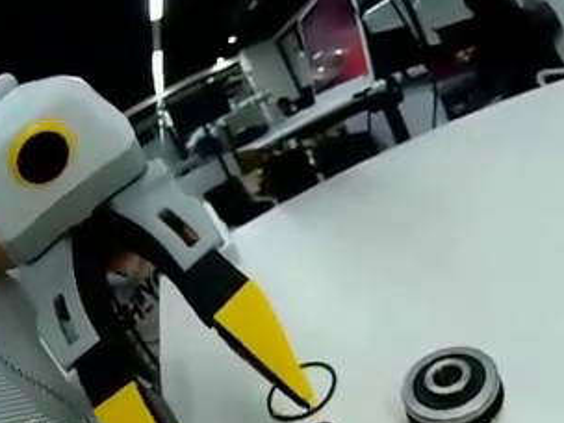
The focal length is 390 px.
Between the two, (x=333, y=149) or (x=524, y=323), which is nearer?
(x=524, y=323)

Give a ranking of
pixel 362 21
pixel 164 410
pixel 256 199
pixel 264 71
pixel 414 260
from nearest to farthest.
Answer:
pixel 164 410 < pixel 414 260 < pixel 362 21 < pixel 256 199 < pixel 264 71

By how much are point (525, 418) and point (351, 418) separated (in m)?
0.082

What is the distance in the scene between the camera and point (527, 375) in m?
0.136

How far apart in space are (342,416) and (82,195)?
0.161 meters

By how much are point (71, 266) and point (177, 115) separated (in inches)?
142.61

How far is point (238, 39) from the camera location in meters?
5.114

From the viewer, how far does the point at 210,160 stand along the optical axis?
13.177ft

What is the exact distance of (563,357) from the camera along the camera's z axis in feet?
0.438

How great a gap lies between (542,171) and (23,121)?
410 mm

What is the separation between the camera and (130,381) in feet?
0.408

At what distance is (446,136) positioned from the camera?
616 millimetres

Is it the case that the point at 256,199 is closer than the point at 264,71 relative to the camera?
Yes

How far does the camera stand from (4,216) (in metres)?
0.137

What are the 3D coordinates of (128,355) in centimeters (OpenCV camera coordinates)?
(-6.1, 5.2, 13.6)

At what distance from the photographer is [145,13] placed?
11.333 feet

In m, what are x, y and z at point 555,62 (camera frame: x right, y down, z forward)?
(1.452, -0.939, 1.701)

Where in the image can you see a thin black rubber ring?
[331,373]
